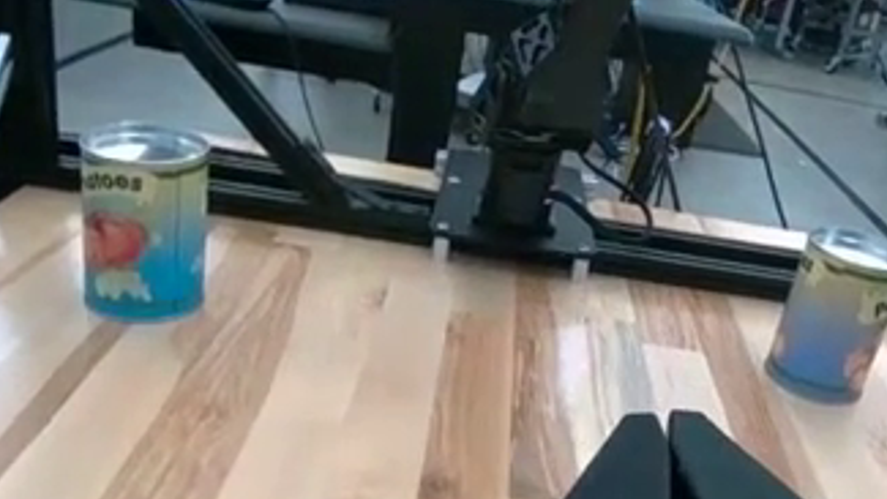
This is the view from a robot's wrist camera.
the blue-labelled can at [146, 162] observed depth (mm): 483
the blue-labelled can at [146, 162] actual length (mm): 114
